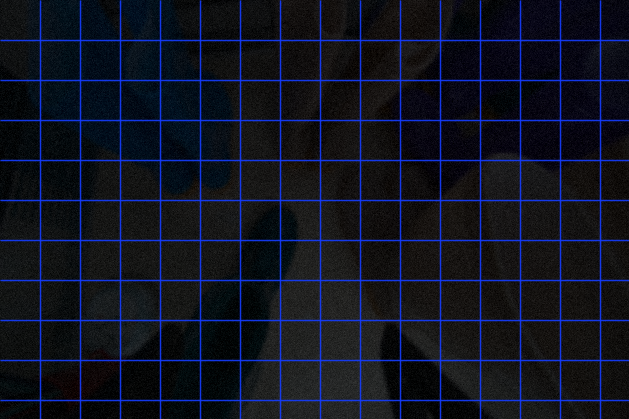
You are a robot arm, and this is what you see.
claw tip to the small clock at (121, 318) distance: 37.6 centimeters
